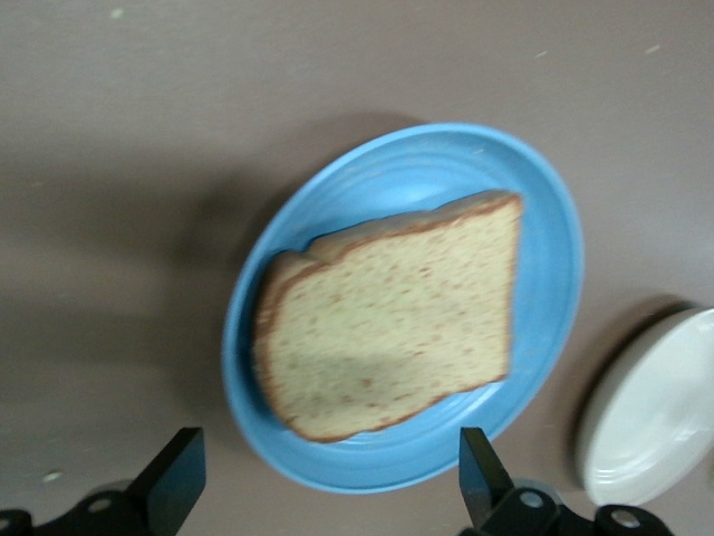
**Question:** how far is the plate at (547,223) off the gripper centerline, left or right, in centimeters?
**Answer:** Right by 11.3 cm.

**Question:** How far are the tips of the gripper jaws from the slice at (389,323), in centimeters?
**Answer:** 5.8 cm.

**Question:** how far till the fingertips are even with the plate at (547,223)
Use centimeters.
**Answer:** 8.2 cm.

**Question:** Vertical misalignment, gripper frame, to the plate at (547,223): how much and which way, in centimeters?
**Answer:** Up by 8.3 cm.

